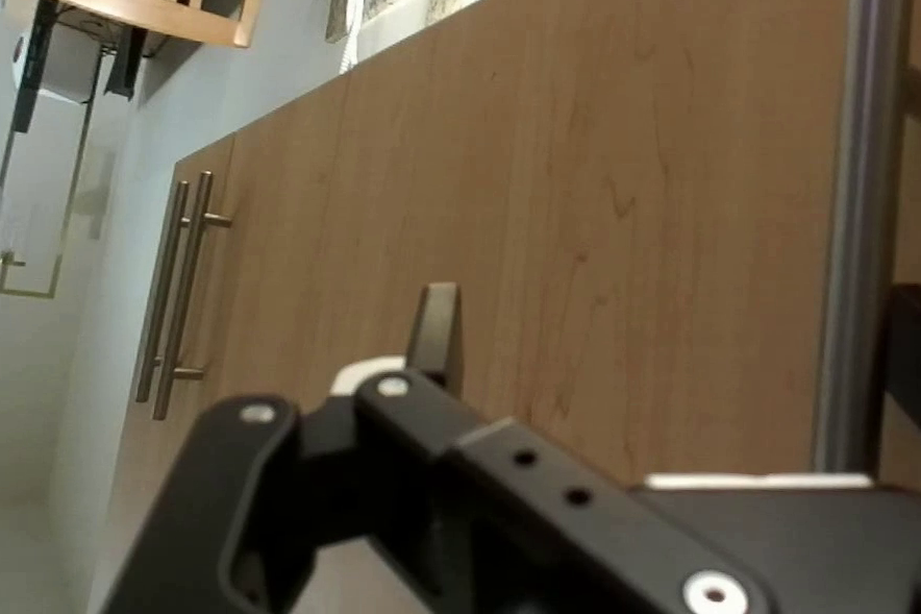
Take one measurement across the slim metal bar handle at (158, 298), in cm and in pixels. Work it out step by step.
Actual span ~ 21.2 cm
Endpoints: (142, 402), (178, 182)
Apparent span = sqrt((178 - 142)**2 + (402 - 182)**2) = 223 px
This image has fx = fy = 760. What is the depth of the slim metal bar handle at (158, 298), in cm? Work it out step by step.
Distance = focal length * actual span / apparent span = 760 * 21.2 / 223 = 72.3 cm
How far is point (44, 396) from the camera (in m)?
3.747
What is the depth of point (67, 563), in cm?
325.8
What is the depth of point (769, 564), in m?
0.083
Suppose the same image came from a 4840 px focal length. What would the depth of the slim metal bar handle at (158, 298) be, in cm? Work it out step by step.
Distance = focal length * actual span / apparent span = 4840 * 21.2 / 223 = 460.1 cm
